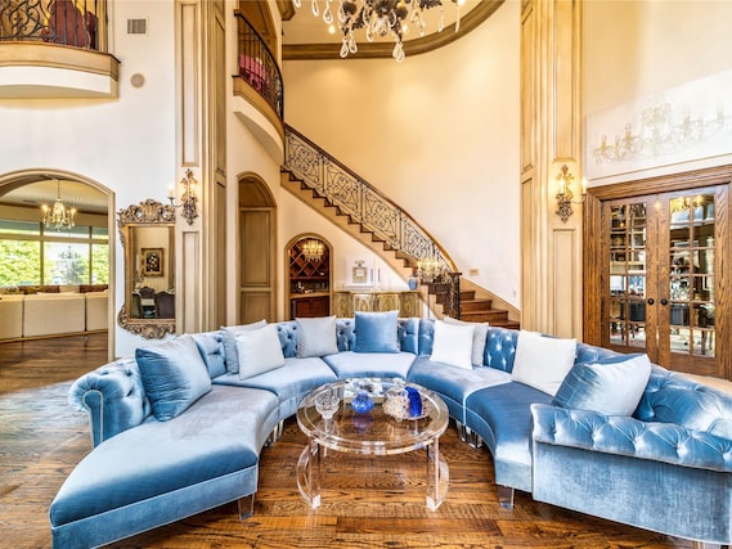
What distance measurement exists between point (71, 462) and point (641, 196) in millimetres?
6886

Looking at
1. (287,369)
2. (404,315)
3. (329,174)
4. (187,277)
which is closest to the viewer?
(287,369)

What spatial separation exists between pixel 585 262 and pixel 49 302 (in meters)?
10.0

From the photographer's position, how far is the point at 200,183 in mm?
4231

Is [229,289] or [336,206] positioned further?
[336,206]

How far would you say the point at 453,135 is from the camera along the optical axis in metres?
7.97

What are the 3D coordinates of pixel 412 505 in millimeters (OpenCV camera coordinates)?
(281, 1424, 2178)

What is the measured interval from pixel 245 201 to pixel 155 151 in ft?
6.90

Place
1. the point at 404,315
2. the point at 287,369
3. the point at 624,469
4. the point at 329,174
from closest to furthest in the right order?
the point at 624,469 → the point at 287,369 → the point at 404,315 → the point at 329,174

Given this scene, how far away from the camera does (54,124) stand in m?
4.49

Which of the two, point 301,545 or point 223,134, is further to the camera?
point 223,134

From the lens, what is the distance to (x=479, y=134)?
293 inches

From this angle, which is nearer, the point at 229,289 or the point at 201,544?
the point at 201,544

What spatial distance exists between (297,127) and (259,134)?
381cm

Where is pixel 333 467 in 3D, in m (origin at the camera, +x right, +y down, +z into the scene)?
(-0.24, 1.42, 2.59)

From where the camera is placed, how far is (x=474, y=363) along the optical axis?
3.52m

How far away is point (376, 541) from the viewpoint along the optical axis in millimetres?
1889

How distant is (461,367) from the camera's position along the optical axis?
3.44 meters

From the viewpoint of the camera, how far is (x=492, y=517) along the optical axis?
82.7 inches

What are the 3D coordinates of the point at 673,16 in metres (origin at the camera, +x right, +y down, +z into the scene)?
(3.88, -3.27, 4.57)

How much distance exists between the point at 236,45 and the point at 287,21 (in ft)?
14.7

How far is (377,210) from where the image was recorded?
26.0ft

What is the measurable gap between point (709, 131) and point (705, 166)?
1.31 ft
